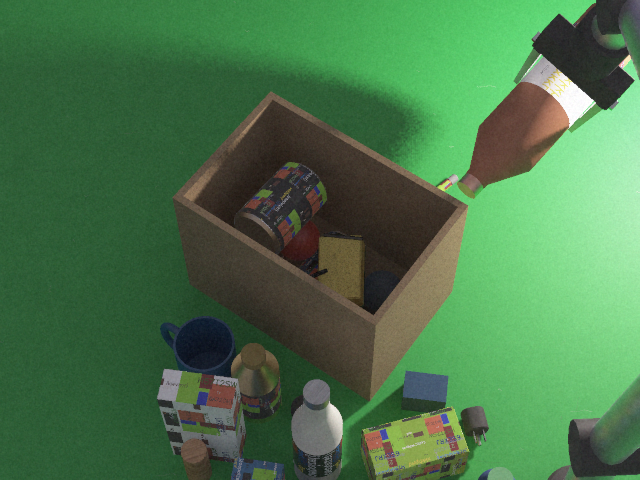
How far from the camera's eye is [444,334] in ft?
5.280

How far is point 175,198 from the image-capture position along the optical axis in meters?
1.460

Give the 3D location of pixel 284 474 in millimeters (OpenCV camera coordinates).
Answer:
(-43, 287, 1467)

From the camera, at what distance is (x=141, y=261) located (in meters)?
1.669

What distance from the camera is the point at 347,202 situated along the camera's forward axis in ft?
5.306

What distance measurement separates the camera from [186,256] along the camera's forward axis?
1.579 meters

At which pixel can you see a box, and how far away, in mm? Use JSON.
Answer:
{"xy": [415, 447], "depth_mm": 1450}

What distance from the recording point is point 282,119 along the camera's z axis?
155.9cm

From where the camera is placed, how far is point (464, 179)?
59.86 inches

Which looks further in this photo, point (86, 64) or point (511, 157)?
point (86, 64)

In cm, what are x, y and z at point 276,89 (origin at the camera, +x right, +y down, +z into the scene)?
(-6.6, -22.9, 182.2)

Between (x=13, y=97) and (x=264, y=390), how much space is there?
2.185 ft

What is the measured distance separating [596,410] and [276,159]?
54.3cm

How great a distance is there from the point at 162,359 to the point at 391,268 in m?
0.337

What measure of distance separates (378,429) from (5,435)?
1.579ft

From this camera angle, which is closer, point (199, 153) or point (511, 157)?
point (511, 157)

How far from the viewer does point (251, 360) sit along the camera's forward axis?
56.29 inches
